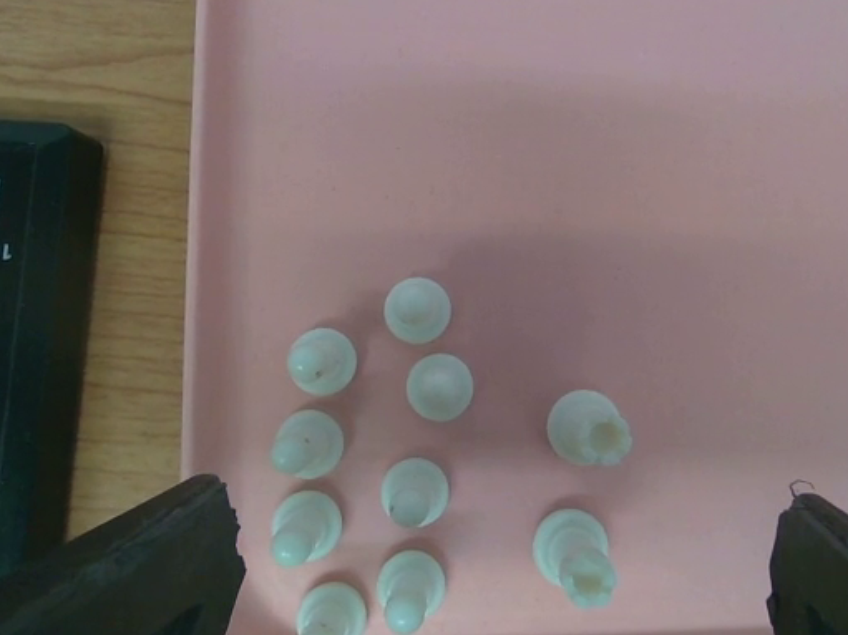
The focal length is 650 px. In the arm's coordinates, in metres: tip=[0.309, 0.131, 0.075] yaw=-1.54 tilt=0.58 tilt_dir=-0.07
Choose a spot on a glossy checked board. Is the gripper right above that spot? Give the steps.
Glossy checked board: at (34, 171)
Where the gripper would land: (495, 468)
Gap right in the image ≈ -0.105 m
Gap up in the image ≈ 0.067 m
Image right, in the arm's axes = (cos(yaw), sin(yaw)) = (cos(-1.54), sin(-1.54)) = (0.031, -1.000)
Image up, in the arm's axes = (-sin(yaw), cos(yaw)) = (1.000, 0.031)
Move = gap right × image right + gap up × image up = -0.105 × (0.031, -1.000) + 0.067 × (1.000, 0.031) = (0.064, 0.107) m
New position = tip + move = (0.309, 0.131) + (0.064, 0.107) = (0.373, 0.238) m
Distance to move = √(0.064² + 0.107²) = 0.125 m
Lined up (within 0.02 m)? 0.125 ≥ 0.02, so no
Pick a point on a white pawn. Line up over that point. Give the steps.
White pawn: at (307, 519)
Where the gripper would land: (495, 468)
Gap right in the image ≈ -0.042 m
Gap up in the image ≈ -0.010 m
Image right, in the arm's axes = (cos(yaw), sin(yaw)) = (cos(-1.54), sin(-1.54)) = (0.031, -1.000)
Image up, in the arm's axes = (-sin(yaw), cos(yaw)) = (1.000, 0.031)
Move = gap right × image right + gap up × image up = -0.042 × (0.031, -1.000) + (-0.010) × (1.000, 0.031) = (-0.011, 0.042) m
New position = tip + move = (0.309, 0.131) + (-0.011, 0.042) = (0.298, 0.173) m
Distance to move = √((-0.011)² + 0.042²) = 0.043 m
Lined up before moving (within 0.02 m)? 0.043 ≥ 0.02, so no
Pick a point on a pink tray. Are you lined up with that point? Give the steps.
Pink tray: at (697, 148)
Where the gripper would land: (495, 468)
Gap right in the image ≈ 0.052 m
Gap up in the image ≈ 0.081 m
Image right, in the arm's axes = (cos(yaw), sin(yaw)) = (cos(-1.54), sin(-1.54)) = (0.031, -1.000)
Image up, in the arm's axes = (-sin(yaw), cos(yaw)) = (1.000, 0.031)
Move = gap right × image right + gap up × image up = 0.052 × (0.031, -1.000) + 0.081 × (1.000, 0.031) = (0.083, -0.049) m
New position = tip + move = (0.309, 0.131) + (0.083, -0.049) = (0.392, 0.082) m
Distance to move = √(0.083² + (-0.049)²) = 0.096 m
Lined up (within 0.02 m)? 0.096 ≥ 0.02, so no
